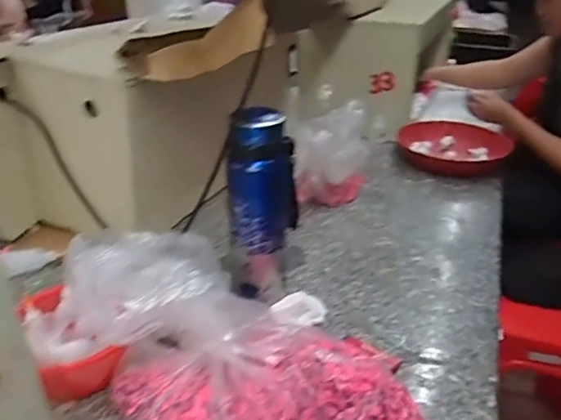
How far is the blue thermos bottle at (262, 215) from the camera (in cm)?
68.0
